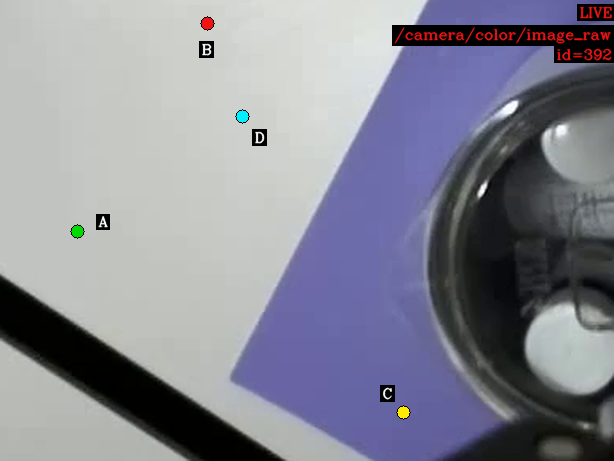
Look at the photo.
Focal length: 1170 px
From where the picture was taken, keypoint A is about 375 millimetres away.
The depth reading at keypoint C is 359 millimetres.
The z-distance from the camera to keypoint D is 350 millimetres.
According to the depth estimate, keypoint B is 346 millimetres from the camera.
